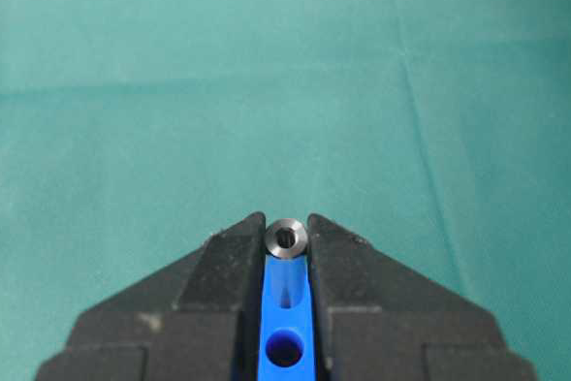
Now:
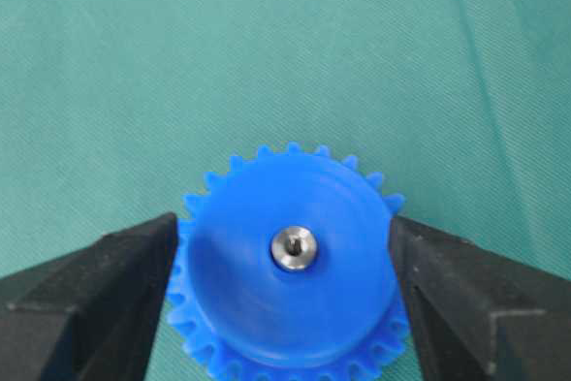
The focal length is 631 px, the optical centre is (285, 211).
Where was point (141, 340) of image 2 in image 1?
on the gripper
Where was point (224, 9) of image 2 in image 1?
[231, 146]
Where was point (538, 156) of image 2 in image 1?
[483, 269]
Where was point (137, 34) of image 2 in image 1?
[161, 166]
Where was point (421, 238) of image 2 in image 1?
on the gripper
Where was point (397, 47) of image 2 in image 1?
[370, 178]
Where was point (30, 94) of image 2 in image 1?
[74, 215]
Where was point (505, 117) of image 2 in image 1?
[456, 237]
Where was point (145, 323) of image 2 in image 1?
on the gripper
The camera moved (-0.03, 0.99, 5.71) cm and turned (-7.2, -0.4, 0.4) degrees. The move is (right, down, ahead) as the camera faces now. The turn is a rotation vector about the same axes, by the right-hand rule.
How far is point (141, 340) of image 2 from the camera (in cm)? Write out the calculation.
In image 1: it moves with the camera, so can't triangulate
Depth ≈ 12.8 cm
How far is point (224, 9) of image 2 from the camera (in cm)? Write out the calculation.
In image 1: (231, 146)
Lens distortion: small
With the camera's turn undone = (231, 146) rotated by (7.2, 0.4, -0.4) degrees = (234, 65)
Parallax in y = 65 − 9 = 56 px
Pixels from centre = 65 − 211 = -146 px
Depth = (focal length × move down − pixels from centre × move ahead) ÷ parallax = (631 × 0.99 − (-146) × 5.71) ÷ 56 = (624.69 − (-833.66)) ÷ 56 = 1458.35 ÷ 56 = 26.0 cm
